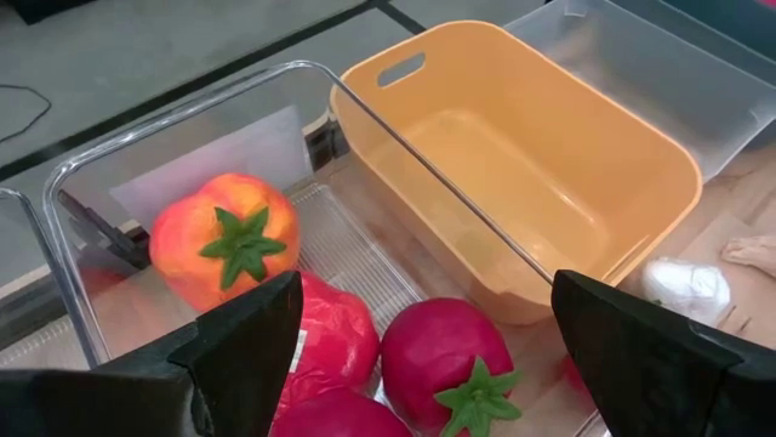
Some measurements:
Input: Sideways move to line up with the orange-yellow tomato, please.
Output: 9.7cm to the left
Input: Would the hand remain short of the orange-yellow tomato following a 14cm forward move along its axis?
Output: no
